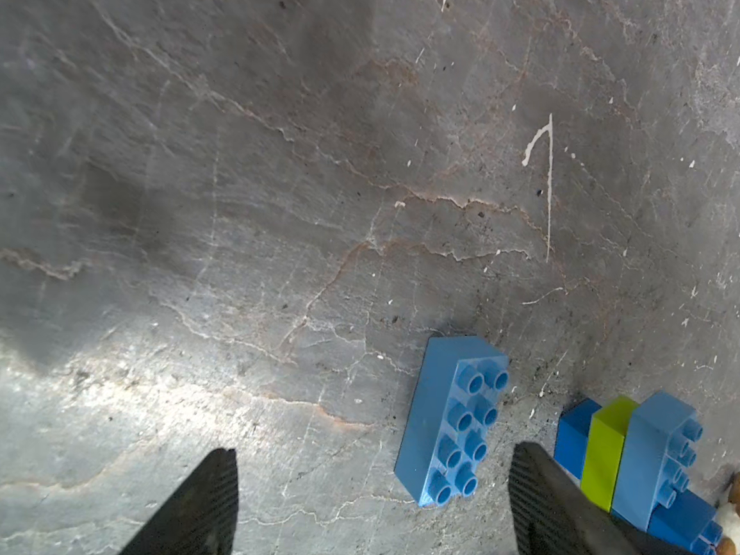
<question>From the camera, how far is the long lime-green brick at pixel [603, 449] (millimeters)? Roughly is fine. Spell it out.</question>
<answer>Two hundred fifty-six millimetres.</answer>
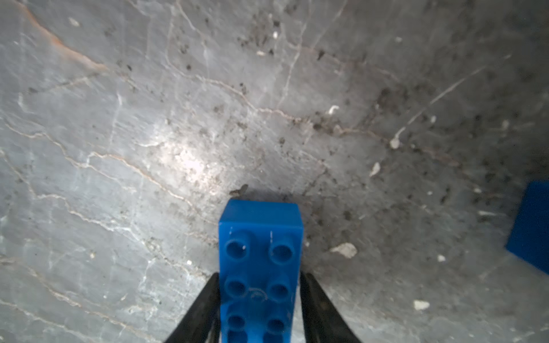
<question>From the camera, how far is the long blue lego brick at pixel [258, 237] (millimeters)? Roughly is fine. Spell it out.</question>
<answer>Seventy-five millimetres.</answer>
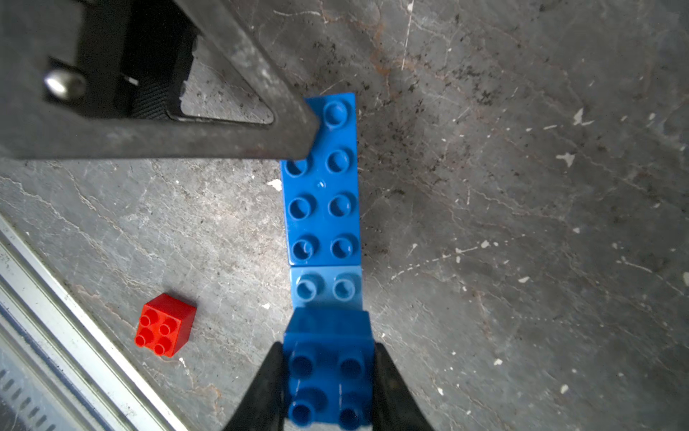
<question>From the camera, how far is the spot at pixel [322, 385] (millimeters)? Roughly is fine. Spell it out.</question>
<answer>Eighty-five millimetres.</answer>
